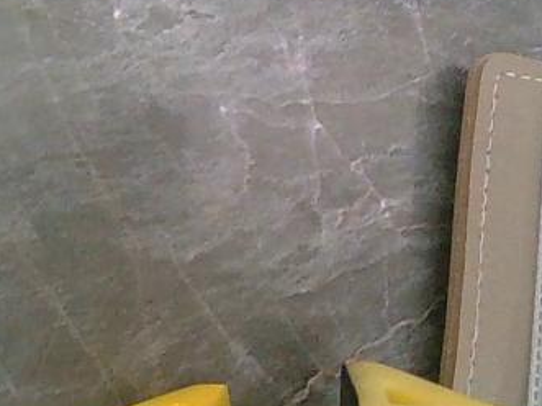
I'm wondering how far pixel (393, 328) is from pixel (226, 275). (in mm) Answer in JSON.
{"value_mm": 29}
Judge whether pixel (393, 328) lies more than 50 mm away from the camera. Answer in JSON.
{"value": true}
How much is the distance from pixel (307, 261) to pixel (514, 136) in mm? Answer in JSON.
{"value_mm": 38}
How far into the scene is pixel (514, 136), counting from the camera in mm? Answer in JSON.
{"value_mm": 101}
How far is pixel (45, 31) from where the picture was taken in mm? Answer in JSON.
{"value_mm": 89}
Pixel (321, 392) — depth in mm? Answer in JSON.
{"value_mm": 102}
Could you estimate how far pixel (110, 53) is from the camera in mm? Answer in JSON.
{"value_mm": 92}
